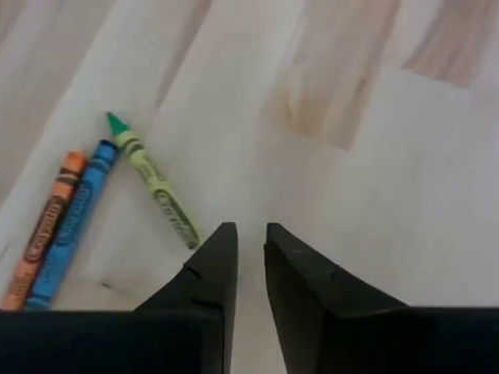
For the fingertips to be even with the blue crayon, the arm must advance 3.7 cm.
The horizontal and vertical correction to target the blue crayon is 6.8 cm left and 0.3 cm up.
